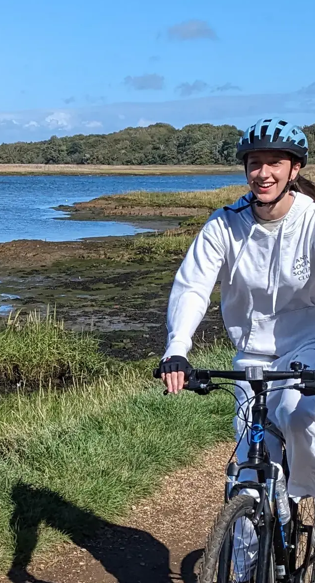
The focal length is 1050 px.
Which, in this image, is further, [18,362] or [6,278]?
[6,278]

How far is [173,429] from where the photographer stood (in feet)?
26.5

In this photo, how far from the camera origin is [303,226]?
4.23 meters

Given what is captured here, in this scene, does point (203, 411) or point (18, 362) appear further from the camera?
point (18, 362)

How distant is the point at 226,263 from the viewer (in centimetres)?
439

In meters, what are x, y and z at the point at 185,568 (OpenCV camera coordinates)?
(0.15, 1.48, 5.67)

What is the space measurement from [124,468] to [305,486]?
274cm

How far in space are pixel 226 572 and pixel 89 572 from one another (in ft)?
6.45

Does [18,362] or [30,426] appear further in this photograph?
[18,362]

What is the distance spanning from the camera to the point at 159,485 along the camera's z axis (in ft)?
23.2

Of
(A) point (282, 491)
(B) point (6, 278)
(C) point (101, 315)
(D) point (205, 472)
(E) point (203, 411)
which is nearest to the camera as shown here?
(A) point (282, 491)

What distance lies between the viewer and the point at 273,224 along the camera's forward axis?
4262mm

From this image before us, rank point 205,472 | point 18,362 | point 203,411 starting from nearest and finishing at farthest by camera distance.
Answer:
point 205,472
point 203,411
point 18,362

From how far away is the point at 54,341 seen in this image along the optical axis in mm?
14702

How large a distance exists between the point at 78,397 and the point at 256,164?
245 inches

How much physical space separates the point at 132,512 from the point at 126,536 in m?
0.43

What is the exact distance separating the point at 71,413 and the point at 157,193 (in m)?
60.9

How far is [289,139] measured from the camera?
414cm

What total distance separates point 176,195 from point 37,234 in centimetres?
2407

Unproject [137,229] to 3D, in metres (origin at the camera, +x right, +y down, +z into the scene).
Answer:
(-0.87, -2.68, 45.55)

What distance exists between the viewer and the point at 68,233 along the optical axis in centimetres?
4317

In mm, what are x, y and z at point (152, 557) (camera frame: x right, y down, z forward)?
(-28, 1466, 5829)

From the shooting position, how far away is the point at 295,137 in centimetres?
417
